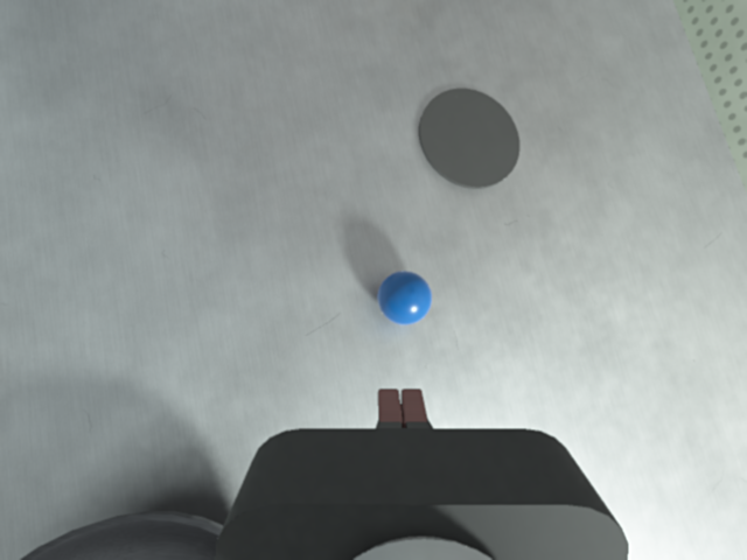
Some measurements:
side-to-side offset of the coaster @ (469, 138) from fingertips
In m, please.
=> Right 0.072 m.
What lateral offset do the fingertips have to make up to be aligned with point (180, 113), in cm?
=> Left 16.1 cm.
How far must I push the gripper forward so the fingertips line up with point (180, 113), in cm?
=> ~16.2 cm.
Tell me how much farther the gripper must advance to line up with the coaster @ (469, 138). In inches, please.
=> ~8.1 in.
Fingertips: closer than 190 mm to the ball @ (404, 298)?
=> Yes.
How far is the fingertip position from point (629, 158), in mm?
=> ~359 mm.
